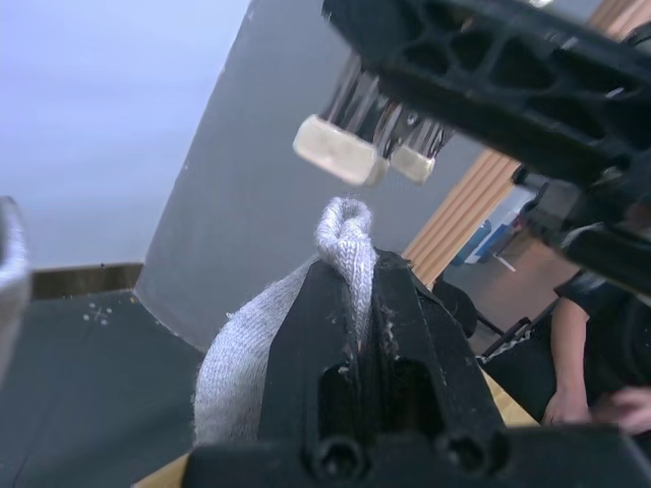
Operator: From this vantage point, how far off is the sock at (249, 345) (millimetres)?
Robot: 86 mm
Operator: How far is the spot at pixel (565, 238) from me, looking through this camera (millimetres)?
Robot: 79 mm
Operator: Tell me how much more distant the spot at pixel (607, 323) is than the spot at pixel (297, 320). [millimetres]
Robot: 808 mm
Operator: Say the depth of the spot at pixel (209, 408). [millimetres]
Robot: 82 mm
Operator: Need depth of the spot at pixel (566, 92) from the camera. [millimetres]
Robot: 68 mm
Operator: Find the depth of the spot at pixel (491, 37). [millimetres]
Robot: 69 mm
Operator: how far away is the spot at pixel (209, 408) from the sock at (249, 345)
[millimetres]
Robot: 15 mm
